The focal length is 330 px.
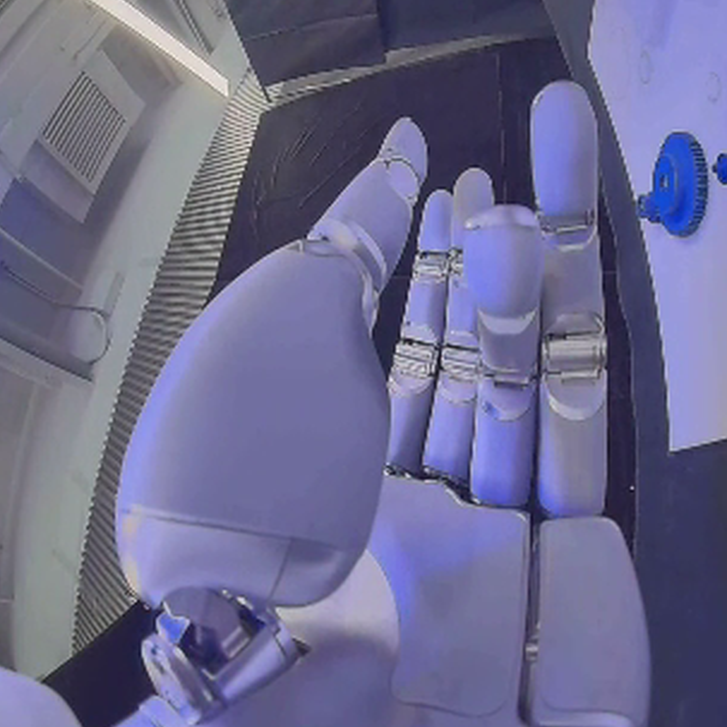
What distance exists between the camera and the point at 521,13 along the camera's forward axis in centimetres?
85.8

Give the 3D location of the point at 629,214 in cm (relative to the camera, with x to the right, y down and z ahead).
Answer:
(27.5, -10.8, 25.5)

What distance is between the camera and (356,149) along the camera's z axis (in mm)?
1032

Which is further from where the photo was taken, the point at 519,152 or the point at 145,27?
the point at 145,27

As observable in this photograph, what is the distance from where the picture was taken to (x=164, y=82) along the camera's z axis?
1836mm

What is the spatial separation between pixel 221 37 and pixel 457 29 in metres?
1.963

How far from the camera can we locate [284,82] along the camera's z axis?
4.404 ft

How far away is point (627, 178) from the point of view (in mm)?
247

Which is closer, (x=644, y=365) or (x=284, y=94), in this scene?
(x=644, y=365)

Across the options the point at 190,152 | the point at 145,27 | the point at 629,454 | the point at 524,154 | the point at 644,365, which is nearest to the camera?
the point at 644,365

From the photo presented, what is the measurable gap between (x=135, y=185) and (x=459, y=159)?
207.8 centimetres

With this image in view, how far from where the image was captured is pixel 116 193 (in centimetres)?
175.2

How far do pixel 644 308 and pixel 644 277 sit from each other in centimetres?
2.5

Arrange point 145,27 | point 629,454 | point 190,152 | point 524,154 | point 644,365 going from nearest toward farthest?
point 644,365
point 629,454
point 524,154
point 145,27
point 190,152

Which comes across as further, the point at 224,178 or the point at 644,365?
the point at 224,178

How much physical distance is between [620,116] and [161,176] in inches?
86.97

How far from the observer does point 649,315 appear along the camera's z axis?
246 mm

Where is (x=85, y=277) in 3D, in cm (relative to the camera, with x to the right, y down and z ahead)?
(-185.0, -36.9, 167.4)

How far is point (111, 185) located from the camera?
1.707 m

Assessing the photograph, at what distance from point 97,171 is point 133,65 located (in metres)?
0.736

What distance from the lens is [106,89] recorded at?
1.444 metres

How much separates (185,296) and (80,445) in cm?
94.4

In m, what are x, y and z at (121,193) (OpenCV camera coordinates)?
(-1.706, -0.875, 1.767)
